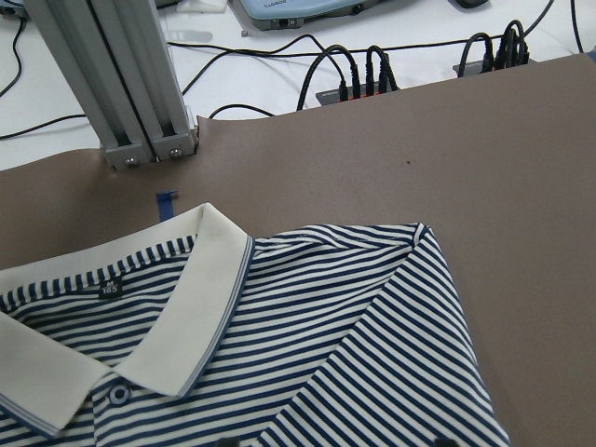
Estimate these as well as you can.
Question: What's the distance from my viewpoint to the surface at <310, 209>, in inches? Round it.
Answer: Its depth is about 12 inches.

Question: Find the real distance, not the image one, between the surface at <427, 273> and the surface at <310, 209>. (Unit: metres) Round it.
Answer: Estimated: 0.09 metres.

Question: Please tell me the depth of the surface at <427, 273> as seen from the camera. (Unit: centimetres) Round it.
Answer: It's roughly 27 centimetres from the lens.

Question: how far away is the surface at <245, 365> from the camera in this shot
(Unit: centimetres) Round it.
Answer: 25 centimetres or so.

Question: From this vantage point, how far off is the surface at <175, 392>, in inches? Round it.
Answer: 9 inches from the camera.

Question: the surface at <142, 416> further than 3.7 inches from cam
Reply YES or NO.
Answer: YES

